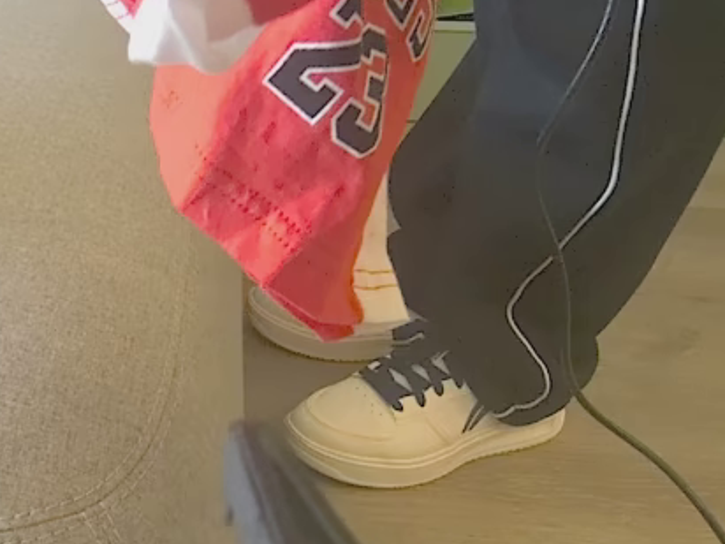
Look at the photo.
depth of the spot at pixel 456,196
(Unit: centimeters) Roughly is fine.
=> 80 centimeters
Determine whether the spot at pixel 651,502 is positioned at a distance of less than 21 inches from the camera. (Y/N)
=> N
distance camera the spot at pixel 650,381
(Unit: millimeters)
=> 1075 millimeters
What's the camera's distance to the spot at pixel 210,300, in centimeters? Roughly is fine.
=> 44 centimeters
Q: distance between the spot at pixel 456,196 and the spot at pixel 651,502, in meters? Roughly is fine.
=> 0.35 meters
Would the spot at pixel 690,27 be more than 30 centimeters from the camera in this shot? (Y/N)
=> Y
